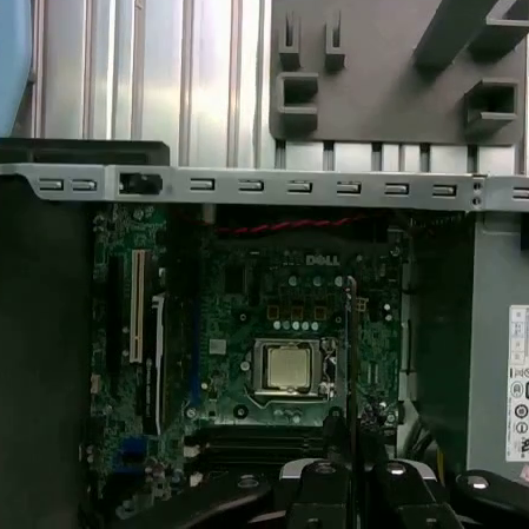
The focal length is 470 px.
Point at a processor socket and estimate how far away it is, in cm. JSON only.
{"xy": [288, 370], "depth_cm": 36.3}
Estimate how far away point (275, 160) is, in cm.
38.0
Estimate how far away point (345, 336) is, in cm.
36.9
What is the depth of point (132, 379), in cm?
36.4
